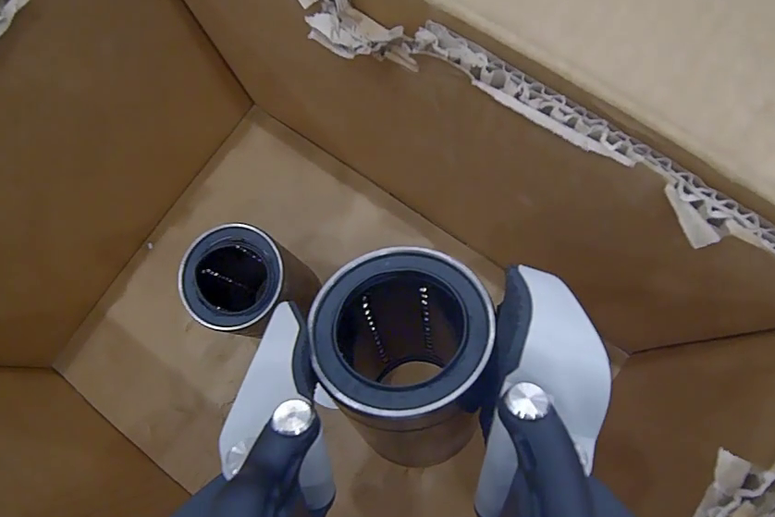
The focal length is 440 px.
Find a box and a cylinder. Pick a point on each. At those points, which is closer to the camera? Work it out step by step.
Box: at (720, 84), depth ≈ 10.6 cm
Cylinder: at (400, 328), depth ≈ 14.7 cm
Comparison: 10.6 < 14.7
Closer to the camera: box
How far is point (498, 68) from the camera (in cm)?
12.0
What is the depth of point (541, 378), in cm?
8.5
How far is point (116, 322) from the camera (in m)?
0.270
